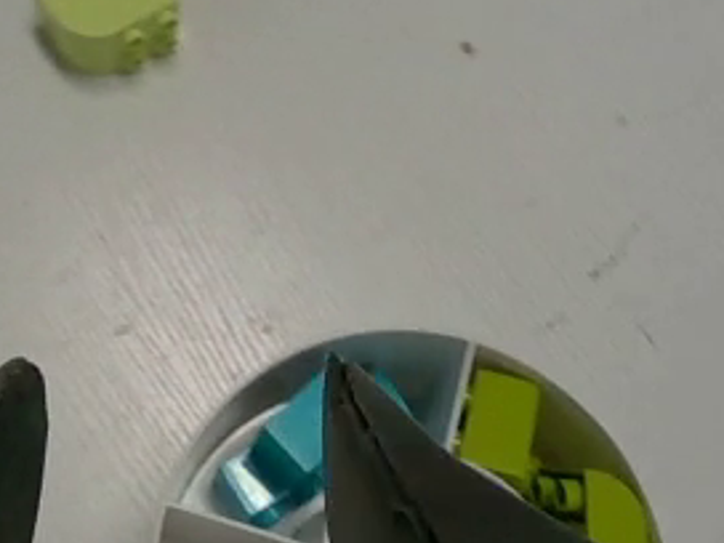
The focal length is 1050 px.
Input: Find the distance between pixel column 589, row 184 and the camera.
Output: 459 mm or so.
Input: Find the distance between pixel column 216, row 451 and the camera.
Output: 305 mm or so.
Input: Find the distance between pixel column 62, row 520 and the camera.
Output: 370 mm or so.
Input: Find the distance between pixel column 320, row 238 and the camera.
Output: 427 mm or so.
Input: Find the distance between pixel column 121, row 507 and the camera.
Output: 376 mm or so.
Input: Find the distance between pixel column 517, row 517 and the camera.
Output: 95 mm or so.
